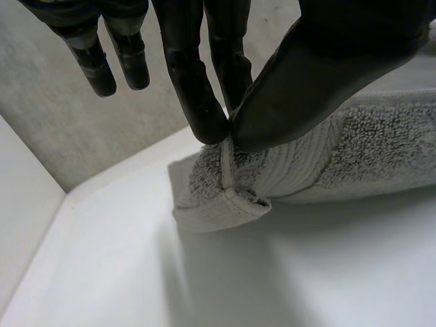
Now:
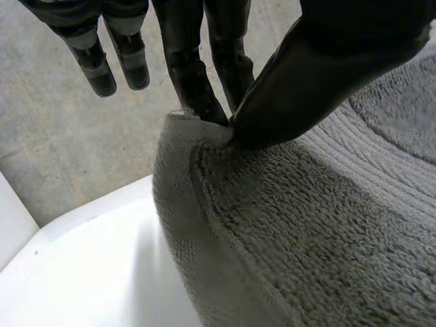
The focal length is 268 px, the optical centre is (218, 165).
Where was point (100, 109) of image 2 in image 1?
[101, 104]
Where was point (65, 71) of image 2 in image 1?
[72, 77]
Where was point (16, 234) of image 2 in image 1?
[54, 198]
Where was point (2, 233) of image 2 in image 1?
[46, 197]
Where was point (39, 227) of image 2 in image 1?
[66, 193]
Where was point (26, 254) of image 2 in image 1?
[65, 210]
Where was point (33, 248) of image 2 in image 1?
[68, 206]
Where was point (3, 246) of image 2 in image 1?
[50, 206]
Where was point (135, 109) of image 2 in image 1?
[127, 102]
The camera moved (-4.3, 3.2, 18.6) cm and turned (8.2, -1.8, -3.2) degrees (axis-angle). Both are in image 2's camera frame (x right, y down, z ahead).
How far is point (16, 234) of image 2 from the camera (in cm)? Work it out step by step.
Match in image 1: (54, 198)
Lens distortion: small
Without the rotation = (54, 198) rotated by (-8.2, 1.8, 3.2) degrees = (59, 228)
Disparity in x = 59 − 16 = 43 px
Pixels from centre = 59 − 218 = -159 px
Depth = (focal length × move right − pixels from centre × move ahead) ÷ disparity = (268 × (-4.3) − (-159) × 18.6) ÷ 43 = (-1152.4 − (-2957.4)) ÷ 43 = 1805 ÷ 43 = 42.0 cm
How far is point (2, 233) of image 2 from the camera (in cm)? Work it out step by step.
Match in image 1: (46, 197)
Lens distortion: small
Without the rotation = (46, 197) rotated by (-8.2, 1.8, 3.2) degrees = (51, 226)
Disparity in x = 51 − 2 = 49 px
Pixels from centre = 51 − 218 = -167 px
Depth = (focal length × move right − pixels from centre × move ahead) ÷ disparity = (268 × (-4.3) − (-167) × 18.6) ÷ 49 = (-1152.4 − (-3106.2)) ÷ 49 = 1953.8 ÷ 49 = 39.9 cm
